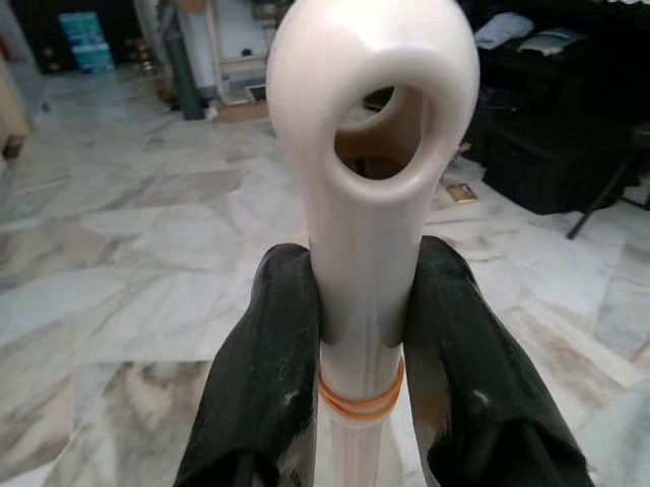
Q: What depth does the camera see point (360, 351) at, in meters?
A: About 0.091 m.
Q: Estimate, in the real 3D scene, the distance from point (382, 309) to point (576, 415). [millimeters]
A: The distance is about 1003 mm.
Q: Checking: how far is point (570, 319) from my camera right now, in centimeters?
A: Estimated at 107.9 cm.
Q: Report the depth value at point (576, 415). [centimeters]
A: About 87.1 cm.
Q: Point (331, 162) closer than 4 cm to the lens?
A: Nope.
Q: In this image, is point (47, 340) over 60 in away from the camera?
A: Nope.
